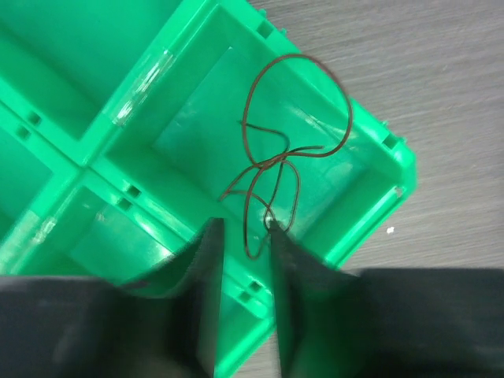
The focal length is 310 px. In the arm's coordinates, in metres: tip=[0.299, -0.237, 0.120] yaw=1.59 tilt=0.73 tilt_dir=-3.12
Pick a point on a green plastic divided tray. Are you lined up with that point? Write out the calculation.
Green plastic divided tray: pixel (123, 94)
Where the gripper would land if lowered straight down: (247, 194)
Offset right in the image ≈ -0.062 m
Offset up in the image ≈ 0.065 m
Image right, in the arm's axes = (cos(yaw), sin(yaw)) = (cos(1.59), sin(1.59)) = (-0.019, 1.000)
Image up, in the arm's axes = (-sin(yaw), cos(yaw)) = (-1.000, -0.019)
Move = offset right · image right + offset up · image up = -0.062 · (-0.019, 1.000) + 0.065 · (-1.000, -0.019) = (-0.064, -0.063) m
New position = tip + move = (0.299, -0.237) + (-0.064, -0.063) = (0.235, -0.300) m
Length of the move = √((-0.064)² + (-0.063)²) = 0.090 m
Lined up (within 0.02 m)? 0.090 ≥ 0.02, so no
